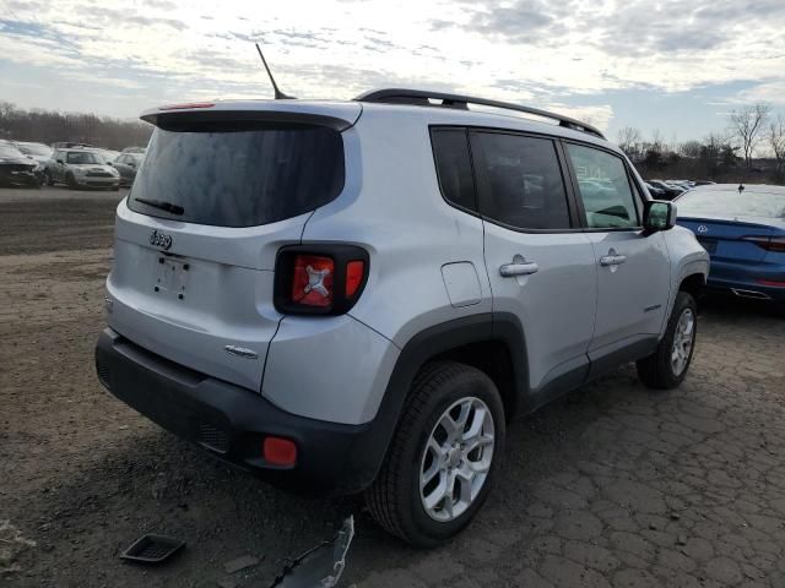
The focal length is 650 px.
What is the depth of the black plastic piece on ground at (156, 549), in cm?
267.6
